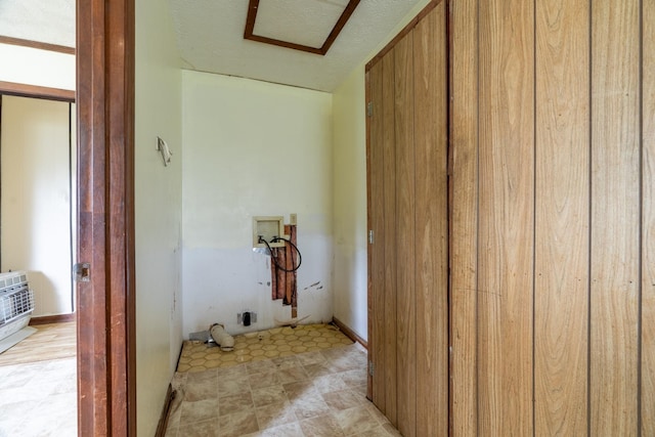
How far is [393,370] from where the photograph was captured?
62.0 inches

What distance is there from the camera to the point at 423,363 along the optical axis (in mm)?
1354

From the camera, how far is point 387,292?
1.64m

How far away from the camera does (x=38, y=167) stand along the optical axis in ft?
9.74

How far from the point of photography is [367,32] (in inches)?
82.8

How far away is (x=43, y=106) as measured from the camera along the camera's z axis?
2996 mm

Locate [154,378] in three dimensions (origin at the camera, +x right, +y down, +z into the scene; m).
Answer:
(-0.90, 0.83, 1.44)

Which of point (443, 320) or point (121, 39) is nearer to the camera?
point (121, 39)

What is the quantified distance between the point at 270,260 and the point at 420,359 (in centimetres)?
187

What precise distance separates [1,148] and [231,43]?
2.74 m

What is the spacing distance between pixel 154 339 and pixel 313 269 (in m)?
1.77

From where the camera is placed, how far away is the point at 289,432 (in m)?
1.51

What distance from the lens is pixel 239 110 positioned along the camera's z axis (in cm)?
279

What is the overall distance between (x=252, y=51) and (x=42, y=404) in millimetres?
2856

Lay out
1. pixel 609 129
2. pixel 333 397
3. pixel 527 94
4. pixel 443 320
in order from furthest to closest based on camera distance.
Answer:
pixel 333 397
pixel 443 320
pixel 527 94
pixel 609 129

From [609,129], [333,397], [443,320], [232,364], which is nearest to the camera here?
[609,129]

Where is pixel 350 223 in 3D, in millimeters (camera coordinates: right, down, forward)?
(228, 51, 2758)

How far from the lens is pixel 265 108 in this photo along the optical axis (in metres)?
2.88

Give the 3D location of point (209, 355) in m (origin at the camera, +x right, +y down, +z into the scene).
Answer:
(-1.00, 1.17, 2.36)

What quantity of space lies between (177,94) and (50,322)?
2767mm

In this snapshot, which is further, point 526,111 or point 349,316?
point 349,316

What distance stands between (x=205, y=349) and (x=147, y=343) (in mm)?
1308

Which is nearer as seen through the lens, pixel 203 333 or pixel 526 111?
pixel 526 111
